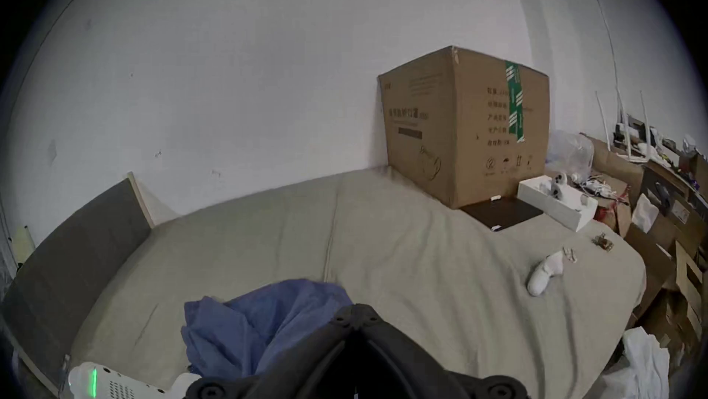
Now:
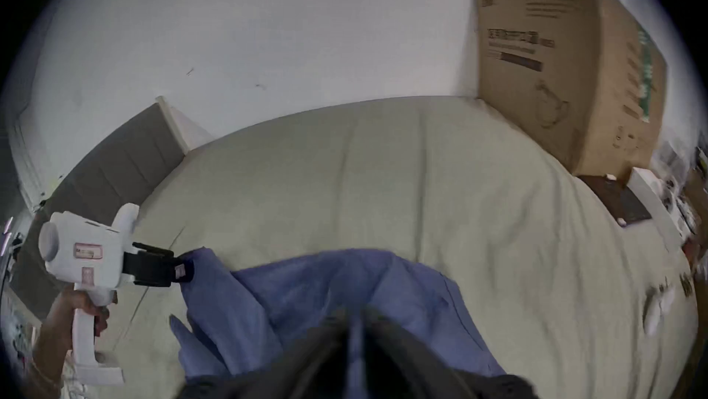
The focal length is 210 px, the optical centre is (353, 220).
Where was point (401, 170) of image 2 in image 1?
[317, 233]
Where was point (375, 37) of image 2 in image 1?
[303, 129]
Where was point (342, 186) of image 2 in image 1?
[280, 248]
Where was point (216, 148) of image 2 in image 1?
[182, 223]
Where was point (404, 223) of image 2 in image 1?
[317, 264]
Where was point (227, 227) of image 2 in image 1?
[205, 280]
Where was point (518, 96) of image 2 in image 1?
[411, 159]
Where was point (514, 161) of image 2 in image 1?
[399, 212]
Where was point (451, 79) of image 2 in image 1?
[366, 154]
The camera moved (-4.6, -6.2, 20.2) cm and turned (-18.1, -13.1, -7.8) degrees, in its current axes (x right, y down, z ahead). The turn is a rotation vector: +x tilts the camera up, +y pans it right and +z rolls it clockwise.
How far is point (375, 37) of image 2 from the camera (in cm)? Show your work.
Same point in image 1: (303, 129)
Lens distortion: too large to triangulate
Depth by eye ≈ 59.1 cm
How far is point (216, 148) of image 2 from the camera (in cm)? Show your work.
Same point in image 1: (182, 223)
Lens distortion: too large to triangulate
Depth by eye ≈ 76.2 cm
